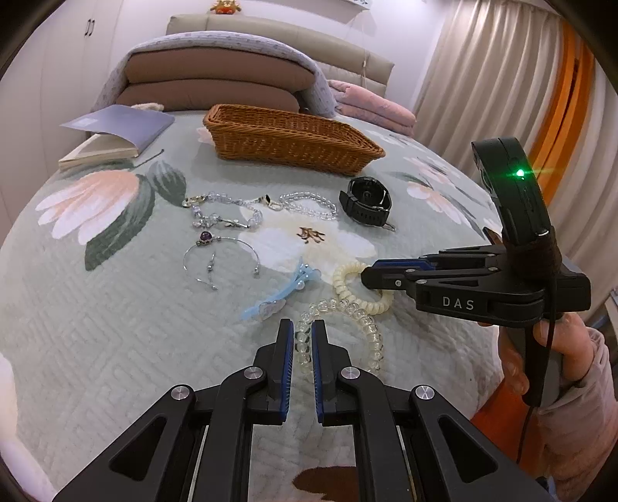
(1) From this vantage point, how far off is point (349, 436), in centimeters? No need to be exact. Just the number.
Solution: 11
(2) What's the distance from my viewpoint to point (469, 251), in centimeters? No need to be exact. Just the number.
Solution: 17
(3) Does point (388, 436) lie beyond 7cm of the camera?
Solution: nope
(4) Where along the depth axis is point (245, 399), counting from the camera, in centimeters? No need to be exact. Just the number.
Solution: 7
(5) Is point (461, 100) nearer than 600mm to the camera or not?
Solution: nope
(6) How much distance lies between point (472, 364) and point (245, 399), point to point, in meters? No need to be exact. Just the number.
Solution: 0.22
